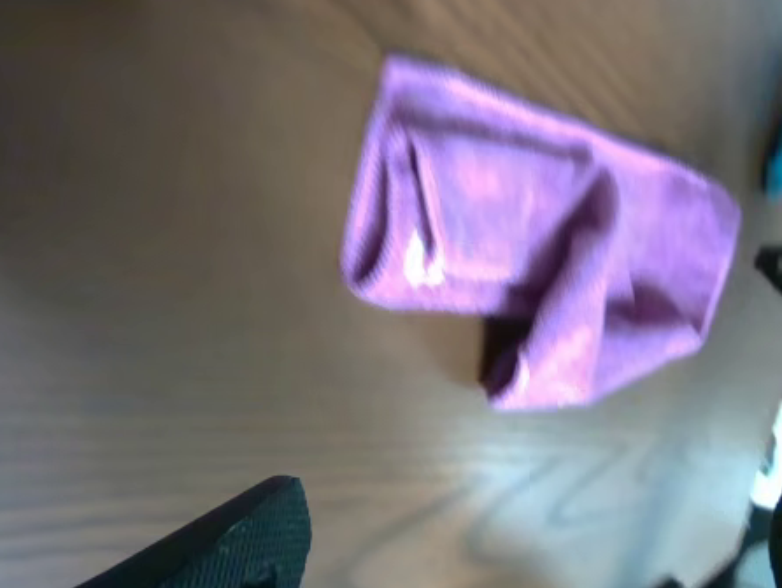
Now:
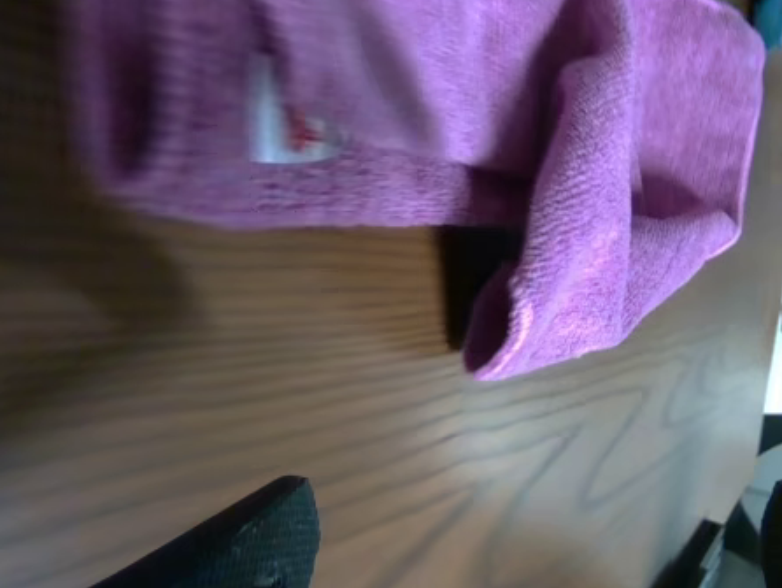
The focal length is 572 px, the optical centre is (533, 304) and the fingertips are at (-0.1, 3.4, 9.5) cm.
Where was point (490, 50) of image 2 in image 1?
[532, 224]
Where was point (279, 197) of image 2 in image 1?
[414, 296]
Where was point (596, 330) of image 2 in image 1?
[574, 392]
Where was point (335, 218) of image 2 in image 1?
[436, 308]
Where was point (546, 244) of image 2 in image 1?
[541, 334]
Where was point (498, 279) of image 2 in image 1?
[512, 350]
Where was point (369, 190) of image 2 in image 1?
[455, 295]
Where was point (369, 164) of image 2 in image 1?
[458, 283]
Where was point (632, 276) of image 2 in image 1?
[601, 360]
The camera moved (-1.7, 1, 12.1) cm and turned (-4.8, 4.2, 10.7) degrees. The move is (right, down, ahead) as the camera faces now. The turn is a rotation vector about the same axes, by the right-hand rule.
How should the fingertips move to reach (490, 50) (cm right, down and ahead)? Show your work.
Match in image 1: (532, 224)
Lens distortion: small
Without the rotation = (532, 224) rotated by (4.8, -4.2, -10.7) degrees = (470, 180)
Disparity in y = 180 - 50 = 130 px
Pixels from centre = 180 - 304 = -124 px
Depth = (focal length * move down - pixels from centre * move ahead) / disparity = (572 * 1 - (-124) * 12.1) / 130 = (572 - (-1500.4)) / 130 = 2072.4 / 130 = 15.9 cm
Right of the camera = (x - centre x) * depth / focal length = (490 - 533) * 15.9 / 572 = -1.2 cm
Down from the camera = (y - centre y) * depth / focal length = (50 - 304) * 15.9 / 572 = -7.1 cm
From the fingertips = (right, down, depth) - fingertips = (-1.2, -7.1, 15.9) - (-0.1, 3.4, 9.5) = (-1.1, -10.5, 6.4) cm
Between the fingers? no
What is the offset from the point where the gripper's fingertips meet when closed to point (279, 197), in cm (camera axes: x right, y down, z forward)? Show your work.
Match in image 1: (414, 296)
Lens distortion: small
Without the rotation = (414, 296) rotated by (4.8, -4.2, -10.7) degrees = (365, 274)
Disparity in x = 365 - 279 = 86 px
Pixels from centre = 365 - 533 = -168 px
Depth = (focal length * move right - pixels from centre * move ahead) / disparity = (572 * (-1.7) - (-168) * 12.1) / 86 = (-972.4 - (-2032.8)) / 86 = 1060.4 / 86 = 12.3 cm
Right of the camera = (x - centre x) * depth / focal length = (279 - 533) * 12.3 / 572 = -5.5 cm
Down from the camera = (y - centre y) * depth / focal length = (197 - 304) * 12.3 / 572 = -2.3 cm
From the fingertips = (right, down, depth) - fingertips = (-5.5, -2.3, 12.3) - (-0.1, 3.4, 9.5) = (-5.4, -5.7, 2.8) cm
Between the fingers? no
